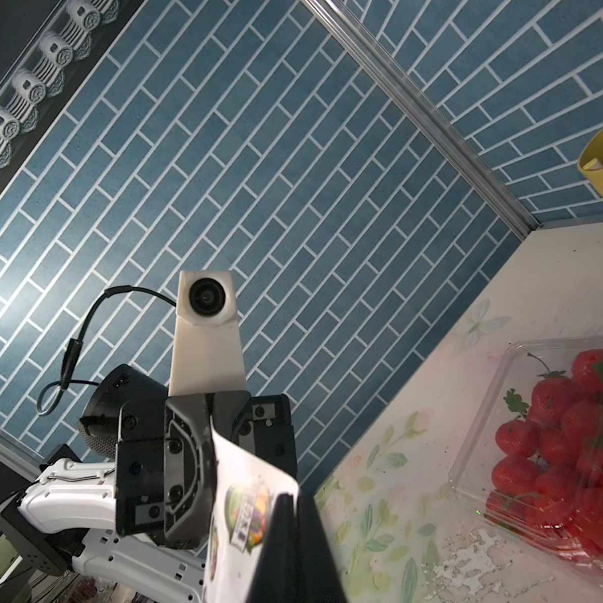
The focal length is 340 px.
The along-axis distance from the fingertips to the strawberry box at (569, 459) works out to 16.4 centimeters.
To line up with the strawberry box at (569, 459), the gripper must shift right.
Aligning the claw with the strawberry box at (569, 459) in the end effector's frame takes 25.9 centimeters right and 16.6 centimeters down.
